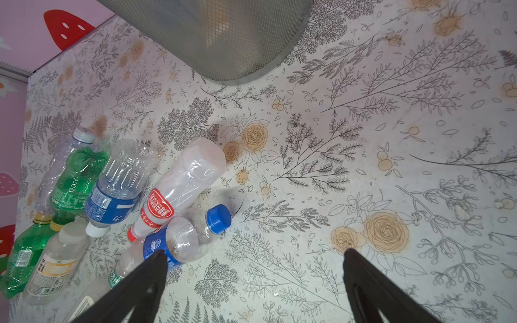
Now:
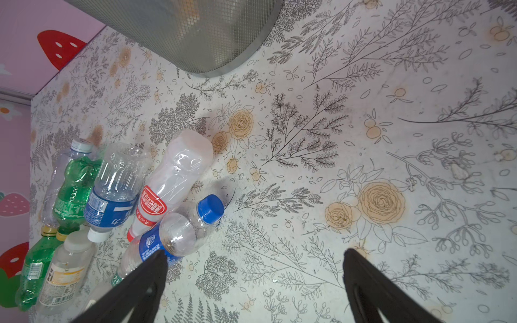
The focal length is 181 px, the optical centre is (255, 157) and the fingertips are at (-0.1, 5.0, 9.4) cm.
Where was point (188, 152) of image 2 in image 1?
[203, 162]
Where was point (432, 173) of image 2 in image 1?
[437, 211]
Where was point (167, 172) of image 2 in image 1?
[179, 178]
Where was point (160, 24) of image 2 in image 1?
[183, 26]
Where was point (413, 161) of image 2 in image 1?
[420, 197]
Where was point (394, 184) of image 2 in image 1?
[400, 216]
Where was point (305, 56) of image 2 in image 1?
[325, 80]
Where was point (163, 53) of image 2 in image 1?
[181, 54]
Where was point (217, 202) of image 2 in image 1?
[226, 212]
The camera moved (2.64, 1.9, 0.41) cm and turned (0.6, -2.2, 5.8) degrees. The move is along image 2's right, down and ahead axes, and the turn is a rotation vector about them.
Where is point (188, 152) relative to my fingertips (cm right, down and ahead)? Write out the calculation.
In image 1: (203, 162)
Lens distortion: small
Without the rotation = (203, 162) rotated by (-0.6, 2.2, -5.8) degrees = (211, 169)
Disparity in x = 211 - 188 = 23 px
Pixels from centre = 211 - 255 = -44 px
Depth = (focal length * move right - pixels from centre * move ahead) / disparity = (181 * 2.64 - (-44) * 0.41) / 23 = (477.84 - (-18.04)) / 23 = 495.88 / 23 = 21.6 cm
Right of the camera = (x - centre x) * depth / focal length = (188 - 255) * 21.6 / 181 = -8.0 cm
Down from the camera = (y - centre y) * depth / focal length = (152 - 157) * 21.6 / 181 = -0.6 cm
From the fingertips = (right, down, depth) - fingertips = (-8.0, -0.6, 21.6) - (-0.1, 5.0, 9.4) = (-7.9, -5.6, 12.2) cm
Between the fingers? no
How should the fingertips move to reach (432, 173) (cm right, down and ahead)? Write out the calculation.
In image 1: (437, 211)
Lens distortion: small
Without the rotation = (437, 211) rotated by (-0.6, 2.2, -5.8) degrees = (457, 195)
Disparity in x = 457 - 432 = 25 px
Pixels from centre = 457 - 255 = 202 px
Depth = (focal length * move right - pixels from centre * move ahead) / disparity = (181 * 2.64 - 202 * 0.41) / 25 = (477.84 - 82.82) / 25 = 395.02 / 25 = 15.8 cm
Right of the camera = (x - centre x) * depth / focal length = (432 - 255) * 15.8 / 181 = 15.5 cm
Down from the camera = (y - centre y) * depth / focal length = (173 - 157) * 15.8 / 181 = 1.4 cm
From the fingertips = (right, down, depth) - fingertips = (15.5, 1.4, 15.8) - (-0.1, 5.0, 9.4) = (15.6, -3.6, 6.4) cm
Between the fingers? no
